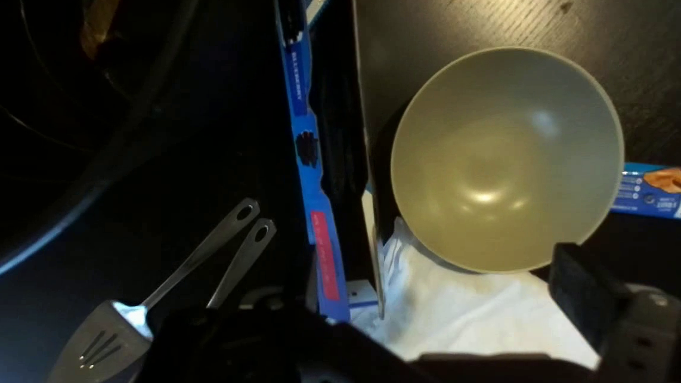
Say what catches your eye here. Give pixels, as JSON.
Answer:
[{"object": "box", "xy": [316, 187]}]

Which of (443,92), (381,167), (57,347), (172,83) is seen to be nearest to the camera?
(172,83)

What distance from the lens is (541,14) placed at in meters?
0.35

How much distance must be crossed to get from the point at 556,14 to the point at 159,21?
325 mm

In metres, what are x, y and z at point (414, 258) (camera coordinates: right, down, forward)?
(0.062, 0.055, 0.360)

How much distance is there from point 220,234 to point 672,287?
403 millimetres

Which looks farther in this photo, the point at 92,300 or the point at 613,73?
the point at 92,300

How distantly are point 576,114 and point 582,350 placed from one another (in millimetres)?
208

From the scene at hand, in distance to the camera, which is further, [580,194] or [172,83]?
[580,194]

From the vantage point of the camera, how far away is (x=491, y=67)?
31.7cm

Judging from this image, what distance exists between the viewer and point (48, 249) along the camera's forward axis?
41.5 centimetres

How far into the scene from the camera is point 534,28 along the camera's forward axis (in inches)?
13.90

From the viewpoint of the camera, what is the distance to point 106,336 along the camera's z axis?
425 millimetres

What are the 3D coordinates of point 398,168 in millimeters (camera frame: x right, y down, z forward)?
(44, -17, 331)

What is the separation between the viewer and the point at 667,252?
36.8 centimetres

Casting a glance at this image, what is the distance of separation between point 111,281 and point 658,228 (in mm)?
492

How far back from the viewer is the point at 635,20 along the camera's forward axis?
346 millimetres

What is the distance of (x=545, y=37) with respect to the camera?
35.4cm
